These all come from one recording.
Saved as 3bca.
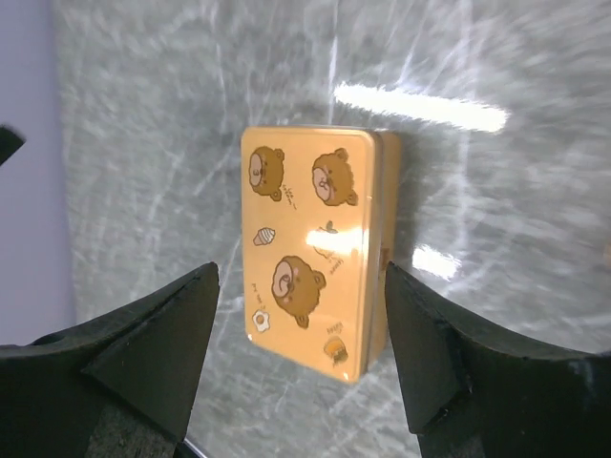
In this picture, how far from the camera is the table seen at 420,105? 26.7 centimetres
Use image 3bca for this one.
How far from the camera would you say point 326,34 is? 29.5 centimetres
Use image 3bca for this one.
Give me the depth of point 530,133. 23.3 centimetres
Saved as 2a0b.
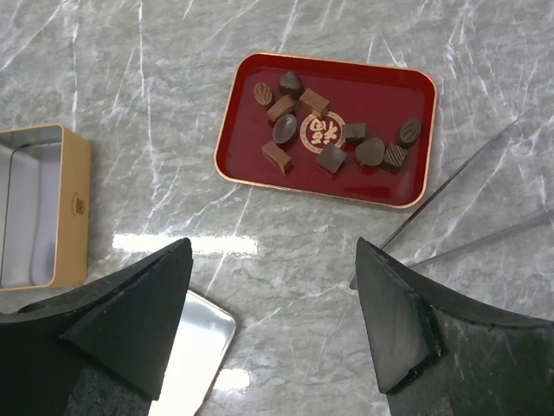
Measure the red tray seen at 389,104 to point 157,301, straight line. 37.3 centimetres
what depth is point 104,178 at 43.3 centimetres
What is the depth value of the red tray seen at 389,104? 40.7 centimetres
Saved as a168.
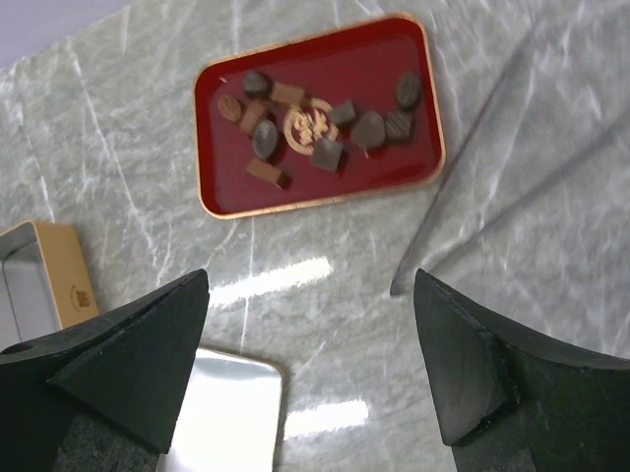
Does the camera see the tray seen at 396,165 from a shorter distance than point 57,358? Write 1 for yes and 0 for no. 0
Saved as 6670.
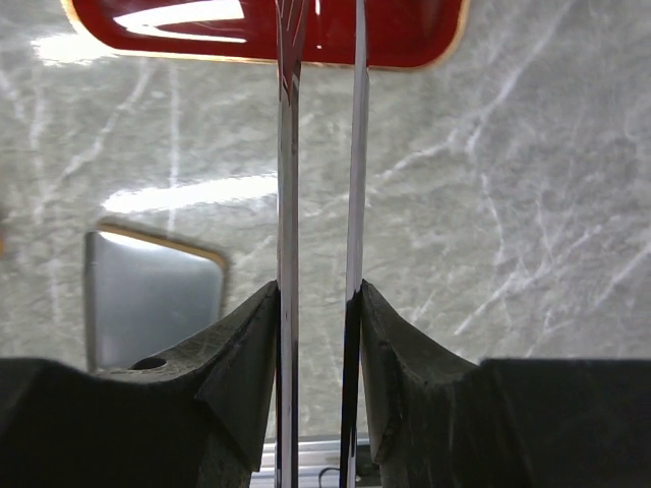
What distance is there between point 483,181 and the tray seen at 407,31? 12.3 centimetres
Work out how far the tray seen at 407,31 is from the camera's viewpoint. 25.4 centimetres
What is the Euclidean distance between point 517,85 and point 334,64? 12.6 centimetres
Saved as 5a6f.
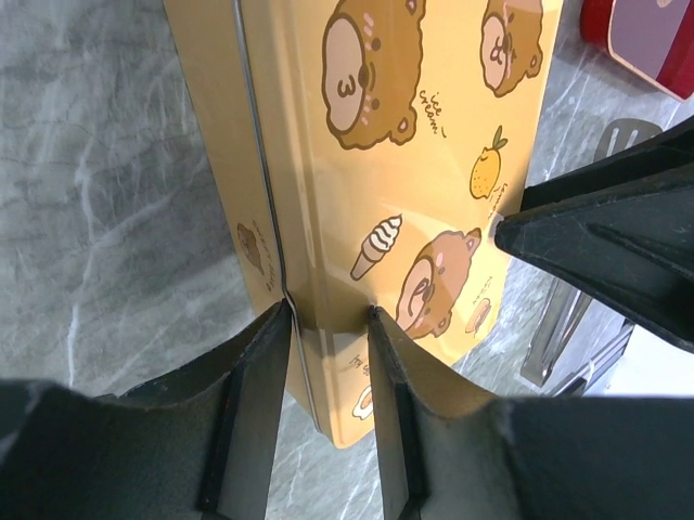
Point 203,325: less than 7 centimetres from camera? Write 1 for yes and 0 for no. 0
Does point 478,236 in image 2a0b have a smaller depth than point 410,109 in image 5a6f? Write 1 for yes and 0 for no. 0
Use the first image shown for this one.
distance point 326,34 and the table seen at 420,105 9.7 centimetres
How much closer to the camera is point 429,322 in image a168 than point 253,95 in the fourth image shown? 15.1 centimetres
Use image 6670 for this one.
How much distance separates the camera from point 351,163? 29.8 centimetres
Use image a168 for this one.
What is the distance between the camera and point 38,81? 48.6 centimetres
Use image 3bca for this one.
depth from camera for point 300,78 31.6 centimetres
